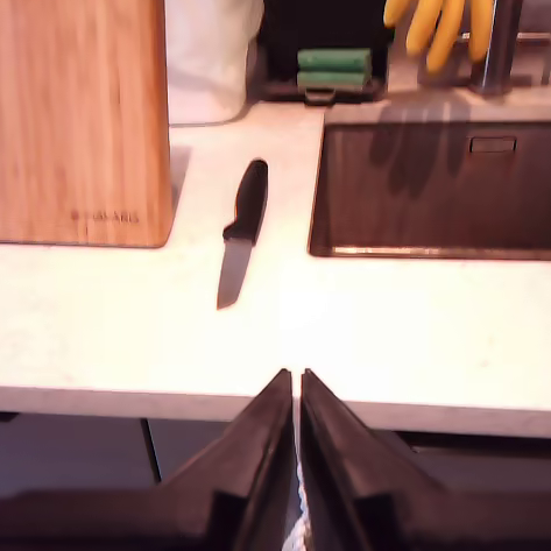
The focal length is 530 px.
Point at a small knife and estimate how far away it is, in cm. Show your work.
Position in the image: (242, 232)
Opposite edges: (224, 228), (256, 239)
Size in pixels = sqrt((256 - 224)^2 + (239 - 228)^2) = 34 px
True size ≈ 2.5 cm
Depth = focal length * true size / size in pixels = 530 * 2.5 / 34 = 39.0 cm
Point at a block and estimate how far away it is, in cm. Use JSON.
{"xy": [34, 107], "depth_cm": 35.8}
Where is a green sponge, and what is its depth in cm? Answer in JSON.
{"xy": [333, 66], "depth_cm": 68.0}
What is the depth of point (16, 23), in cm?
34.6
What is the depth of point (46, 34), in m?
0.345
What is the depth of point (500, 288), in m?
0.317
